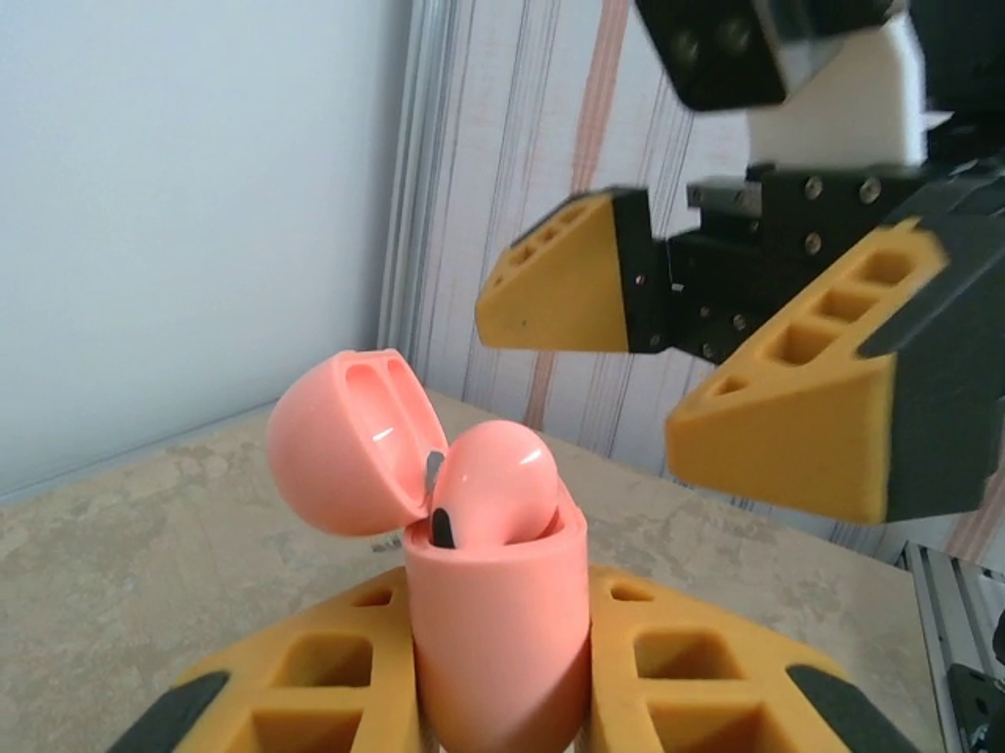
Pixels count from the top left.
Operator: Planning a pinch grasp on the lid at (354, 432): how wide is it? A rough figure will do.
Robot: 20 mm or so.
Operator: Checking: how far is the lid at (354, 432) from my camera right now? A rough figure will do.
Robot: It's 62 mm away.
